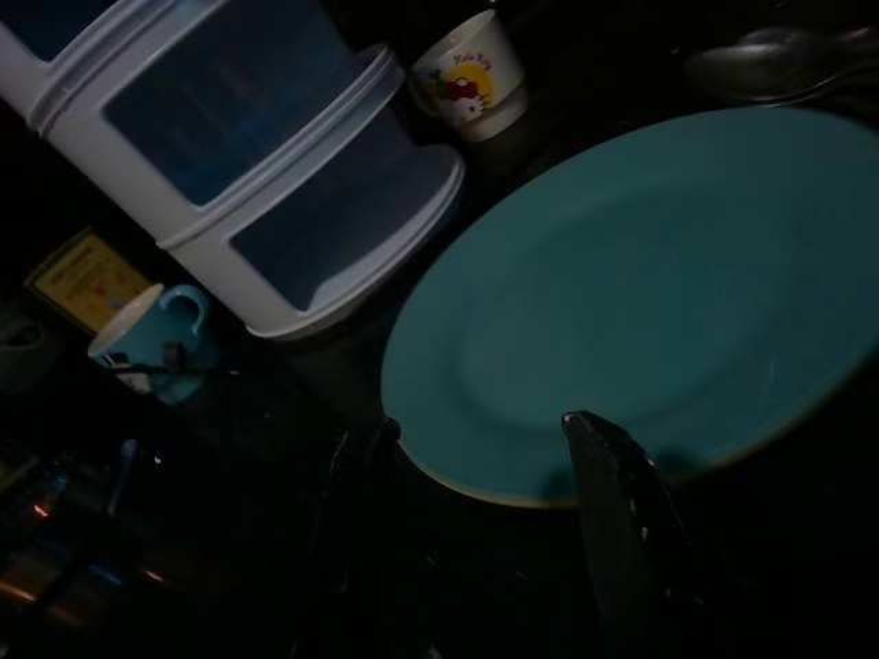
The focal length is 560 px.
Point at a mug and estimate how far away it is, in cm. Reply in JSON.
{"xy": [469, 81], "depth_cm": 46.7}
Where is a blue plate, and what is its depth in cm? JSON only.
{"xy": [676, 287], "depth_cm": 22.7}
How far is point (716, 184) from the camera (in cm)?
25.7
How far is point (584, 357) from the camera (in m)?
0.231
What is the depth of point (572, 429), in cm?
11.2
